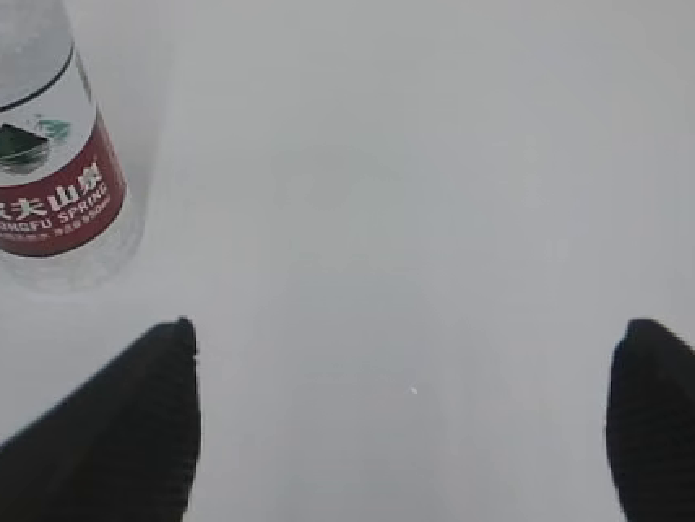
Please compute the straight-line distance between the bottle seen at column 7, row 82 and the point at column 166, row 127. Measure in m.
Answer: 0.16 meters
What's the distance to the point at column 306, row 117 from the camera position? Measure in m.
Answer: 0.43 meters
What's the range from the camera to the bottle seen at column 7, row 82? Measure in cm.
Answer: 27 centimeters
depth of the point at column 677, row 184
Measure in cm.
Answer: 41 centimeters
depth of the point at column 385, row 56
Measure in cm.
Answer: 46 centimeters
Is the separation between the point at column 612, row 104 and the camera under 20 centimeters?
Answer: nope
